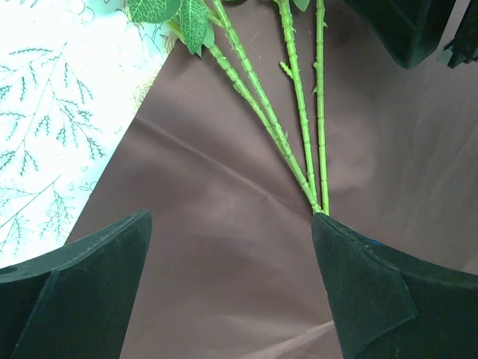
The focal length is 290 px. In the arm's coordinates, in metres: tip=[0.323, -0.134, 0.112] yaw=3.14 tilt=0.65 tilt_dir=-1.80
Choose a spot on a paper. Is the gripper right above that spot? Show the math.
Paper: at (80, 66)
Spot straight below the gripper: (213, 176)
Offset right in the picture ≈ -0.092 m
Offset up in the picture ≈ 0.082 m
Picture right, in the arm's axes = (cos(yaw), sin(yaw)) = (cos(3.14), sin(3.14)) = (-1.000, 0.002)
Picture up, in the arm's axes = (-sin(yaw), cos(yaw)) = (-0.002, -1.000)
Move = offset right × picture right + offset up × picture up = -0.092 × (-1.000, 0.002) + 0.082 × (-0.002, -1.000) = (0.092, -0.082) m
Target = tip + move = (0.323, -0.134) + (0.092, -0.082) = (0.415, -0.216) m
Distance to move = √(0.092² + (-0.082)²) = 0.123 m
Lined up (within 0.02 m)? 0.123 ≥ 0.02, so no
